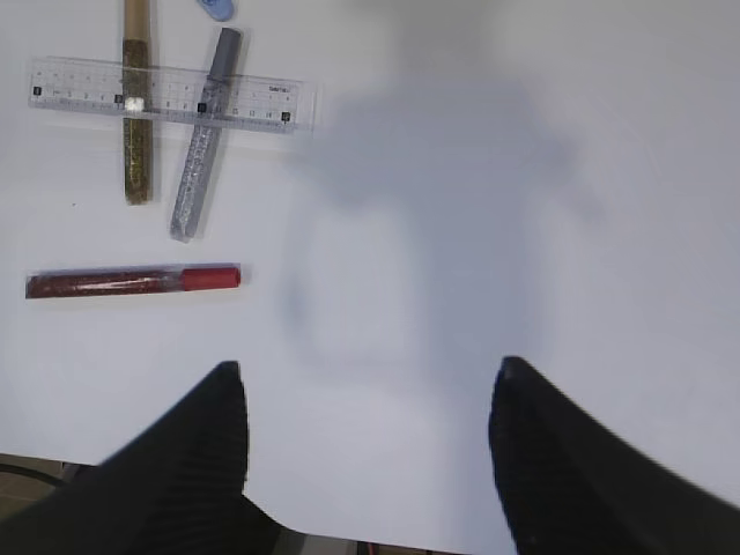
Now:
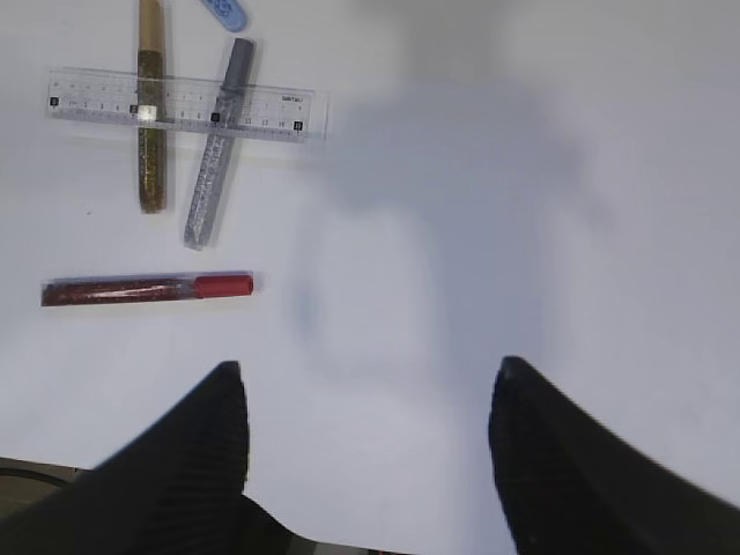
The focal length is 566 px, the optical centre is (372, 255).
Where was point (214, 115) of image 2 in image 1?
[200, 105]
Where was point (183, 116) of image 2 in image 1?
[169, 106]
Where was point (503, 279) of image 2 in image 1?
[491, 271]
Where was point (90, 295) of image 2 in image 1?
[75, 287]
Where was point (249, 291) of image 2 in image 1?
[236, 284]
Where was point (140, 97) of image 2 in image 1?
[125, 87]
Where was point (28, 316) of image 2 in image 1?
[14, 308]
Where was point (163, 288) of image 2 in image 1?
[149, 280]
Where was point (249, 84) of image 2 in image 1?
[235, 75]
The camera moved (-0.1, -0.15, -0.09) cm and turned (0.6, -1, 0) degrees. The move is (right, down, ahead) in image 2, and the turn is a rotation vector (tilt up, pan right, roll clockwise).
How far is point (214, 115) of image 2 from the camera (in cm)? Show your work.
Same point in image 1: (200, 105)
Lens distortion: small
Without the rotation = (200, 105) rotated by (-0.6, 1, 0) degrees = (211, 112)
Disparity in x = 211 - 214 = -3 px, too small to triangulate
Depth by eye ≈ 34.9 cm
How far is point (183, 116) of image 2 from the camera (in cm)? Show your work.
Same point in image 1: (169, 106)
Lens distortion: small
Without the rotation = (169, 106) rotated by (-0.6, 1, 0) degrees = (181, 113)
Disparity in y = 113 - 116 = -3 px, too small to triangulate
Depth by eye ≈ 35.2 cm
